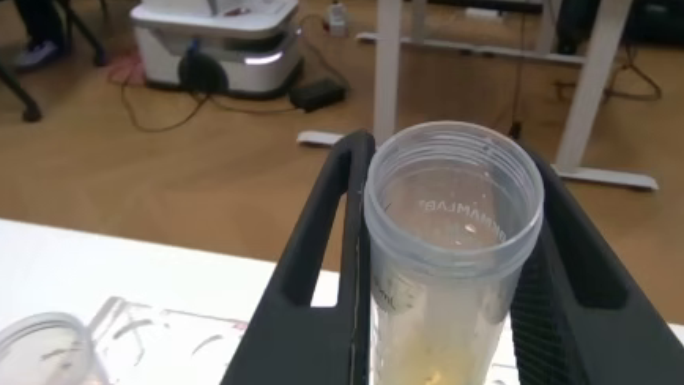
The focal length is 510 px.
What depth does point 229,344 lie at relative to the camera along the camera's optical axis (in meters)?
0.32

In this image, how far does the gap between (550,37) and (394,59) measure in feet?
3.78

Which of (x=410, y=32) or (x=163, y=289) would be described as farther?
(x=410, y=32)

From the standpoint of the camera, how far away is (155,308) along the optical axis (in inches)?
13.38

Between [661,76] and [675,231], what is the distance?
1135 mm

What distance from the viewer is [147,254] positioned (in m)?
0.38

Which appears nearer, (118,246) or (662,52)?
(118,246)

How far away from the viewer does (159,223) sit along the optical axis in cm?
146.8

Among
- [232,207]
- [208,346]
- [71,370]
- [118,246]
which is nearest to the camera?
[71,370]

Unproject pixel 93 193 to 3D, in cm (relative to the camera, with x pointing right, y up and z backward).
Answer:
(-72.0, -0.1, -157.4)

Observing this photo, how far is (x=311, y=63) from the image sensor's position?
2.29 meters

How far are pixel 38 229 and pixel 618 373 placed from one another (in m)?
0.42

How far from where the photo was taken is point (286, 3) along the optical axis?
2.06 metres

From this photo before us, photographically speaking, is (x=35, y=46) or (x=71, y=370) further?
(x=35, y=46)

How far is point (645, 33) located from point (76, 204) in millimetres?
2626

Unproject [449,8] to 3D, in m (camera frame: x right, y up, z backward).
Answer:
(0.632, 1.073, -2.909)

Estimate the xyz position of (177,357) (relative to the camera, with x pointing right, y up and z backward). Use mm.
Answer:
(-95, -96, -312)

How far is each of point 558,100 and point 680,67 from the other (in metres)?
0.79

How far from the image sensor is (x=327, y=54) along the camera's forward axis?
2.36 m

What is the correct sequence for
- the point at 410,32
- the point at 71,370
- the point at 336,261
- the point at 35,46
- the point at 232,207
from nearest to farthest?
the point at 71,370
the point at 336,261
the point at 232,207
the point at 35,46
the point at 410,32

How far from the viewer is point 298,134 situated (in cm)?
182.0

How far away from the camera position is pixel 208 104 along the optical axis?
1987 mm

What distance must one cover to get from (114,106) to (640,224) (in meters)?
1.86
